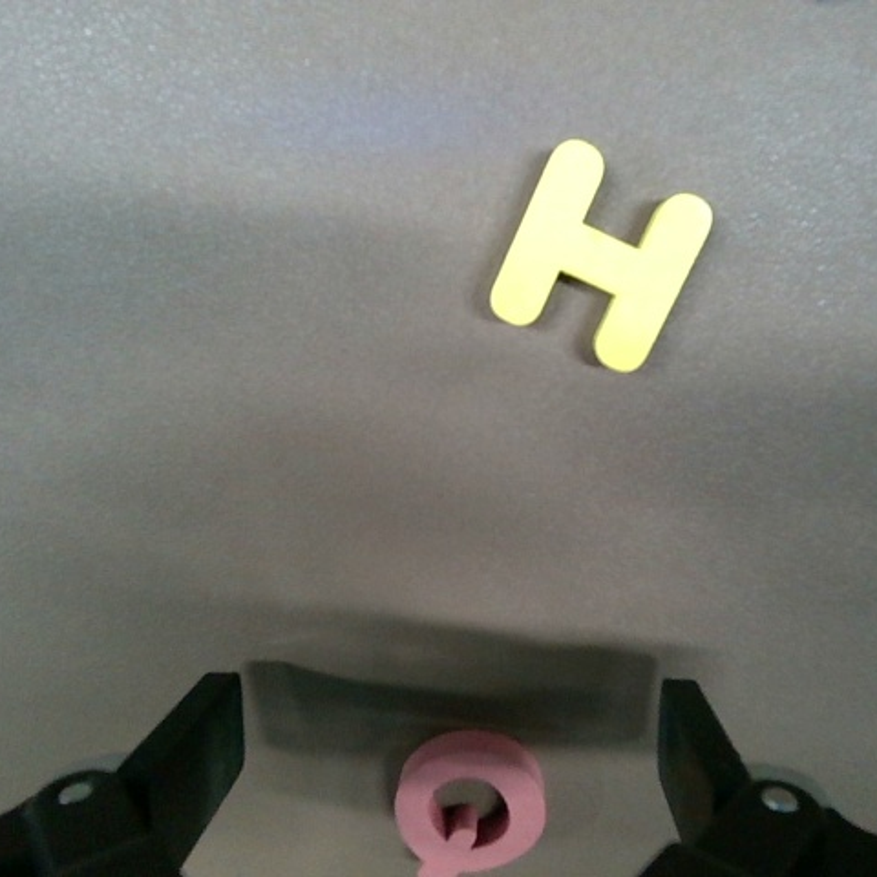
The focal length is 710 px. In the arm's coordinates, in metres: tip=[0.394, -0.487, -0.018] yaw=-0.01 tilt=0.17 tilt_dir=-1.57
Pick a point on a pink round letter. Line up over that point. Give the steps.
Pink round letter: at (474, 804)
Where the gripper would land: (452, 714)
Gap right in the image ≈ 0.005 m
Gap up in the image ≈ -0.018 m
Image right, in the arm's axes = (cos(yaw), sin(yaw)) = (cos(-0.01), sin(-0.01)) = (1.000, -0.010)
Image up, in the arm's axes = (-sin(yaw), cos(yaw)) = (0.010, 1.000)
Move = gap right × image right + gap up × image up = 0.005 × (1.000, -0.010) + (-0.018) × (0.010, 1.000) = (0.005, -0.018) m
New position = tip + move = (0.394, -0.487) + (0.005, -0.018) = (0.399, -0.505) m
Distance to move = √(0.005² + (-0.018)²) = 0.019 m
Already lined up (within 0.02 m)? 0.019 < 0.02, so yes
